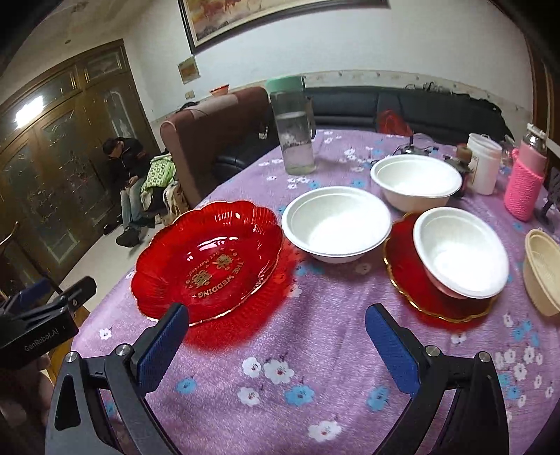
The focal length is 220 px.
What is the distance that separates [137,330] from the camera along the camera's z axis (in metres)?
0.219

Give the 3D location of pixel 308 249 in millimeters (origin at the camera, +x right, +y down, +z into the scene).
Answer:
(32, 7, 215)

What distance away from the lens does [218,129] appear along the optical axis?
4.188 ft

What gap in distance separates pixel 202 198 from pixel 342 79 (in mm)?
1381

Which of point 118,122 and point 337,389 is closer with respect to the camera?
point 337,389

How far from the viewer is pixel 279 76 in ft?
4.681

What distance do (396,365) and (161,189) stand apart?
1910 mm

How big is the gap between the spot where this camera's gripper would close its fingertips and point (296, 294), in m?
0.101

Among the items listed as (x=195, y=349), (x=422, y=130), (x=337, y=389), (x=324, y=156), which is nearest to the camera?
(x=337, y=389)

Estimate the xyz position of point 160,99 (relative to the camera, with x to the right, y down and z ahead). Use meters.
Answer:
(-1.583, -1.936, 2.141)

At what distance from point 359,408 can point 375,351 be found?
0.185ft

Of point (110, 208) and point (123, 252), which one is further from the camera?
point (110, 208)

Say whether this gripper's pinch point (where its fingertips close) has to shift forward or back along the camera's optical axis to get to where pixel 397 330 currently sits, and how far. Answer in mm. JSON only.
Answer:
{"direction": "back", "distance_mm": 53}

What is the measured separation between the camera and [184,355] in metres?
0.191

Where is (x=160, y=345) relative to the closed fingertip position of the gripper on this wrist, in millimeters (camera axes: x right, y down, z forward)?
(-50, 7, -56)

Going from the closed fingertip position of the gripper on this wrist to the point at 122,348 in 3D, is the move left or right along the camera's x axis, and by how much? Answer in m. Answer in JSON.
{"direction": "left", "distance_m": 0.063}

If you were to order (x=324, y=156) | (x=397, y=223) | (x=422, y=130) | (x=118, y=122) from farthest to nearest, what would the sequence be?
(x=118, y=122) → (x=422, y=130) → (x=324, y=156) → (x=397, y=223)

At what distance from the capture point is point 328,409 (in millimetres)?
134

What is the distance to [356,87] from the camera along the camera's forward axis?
114.2 cm

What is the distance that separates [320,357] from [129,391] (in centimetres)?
16.7

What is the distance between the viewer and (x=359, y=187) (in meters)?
0.359

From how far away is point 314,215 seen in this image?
29.1 centimetres

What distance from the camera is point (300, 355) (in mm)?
178

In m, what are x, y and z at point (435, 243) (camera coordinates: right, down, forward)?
(0.198, 0.003, 0.214)

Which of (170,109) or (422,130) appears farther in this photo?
(170,109)

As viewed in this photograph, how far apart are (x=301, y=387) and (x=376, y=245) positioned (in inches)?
6.02

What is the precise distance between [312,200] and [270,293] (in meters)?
0.138
